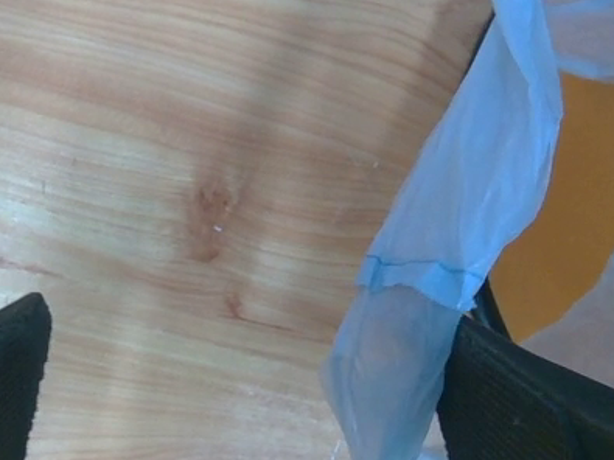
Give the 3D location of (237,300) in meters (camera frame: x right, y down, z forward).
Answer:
(-0.024, 0.024, 0.224)

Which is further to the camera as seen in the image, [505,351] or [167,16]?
[167,16]

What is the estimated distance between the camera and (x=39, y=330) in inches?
5.54

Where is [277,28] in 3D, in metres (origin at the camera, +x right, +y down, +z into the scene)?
(-0.011, -0.068, 0.227)

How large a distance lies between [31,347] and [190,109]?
10.8 centimetres

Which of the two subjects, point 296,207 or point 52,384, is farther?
point 296,207

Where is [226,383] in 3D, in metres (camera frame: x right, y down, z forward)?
(-0.028, 0.051, 0.223)

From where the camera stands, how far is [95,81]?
21.0cm

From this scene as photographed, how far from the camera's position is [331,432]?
233 mm

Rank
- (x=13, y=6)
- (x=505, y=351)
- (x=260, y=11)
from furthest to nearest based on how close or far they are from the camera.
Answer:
(x=260, y=11)
(x=13, y=6)
(x=505, y=351)

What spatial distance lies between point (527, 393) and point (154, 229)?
0.471 ft

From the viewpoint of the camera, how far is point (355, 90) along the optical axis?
9.22 inches

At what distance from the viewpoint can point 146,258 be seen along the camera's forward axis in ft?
0.707

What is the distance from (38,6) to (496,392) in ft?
0.584

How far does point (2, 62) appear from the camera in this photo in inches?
7.97

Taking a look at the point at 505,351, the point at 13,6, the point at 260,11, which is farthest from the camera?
the point at 260,11

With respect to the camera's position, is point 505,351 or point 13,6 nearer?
point 505,351

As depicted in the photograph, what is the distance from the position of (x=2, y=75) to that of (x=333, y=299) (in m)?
0.131

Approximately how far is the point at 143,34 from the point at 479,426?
0.160 metres

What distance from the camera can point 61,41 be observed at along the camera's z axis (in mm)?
207

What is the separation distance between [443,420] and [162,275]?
0.111m

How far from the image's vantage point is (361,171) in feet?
0.772

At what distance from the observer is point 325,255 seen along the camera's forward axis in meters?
0.232
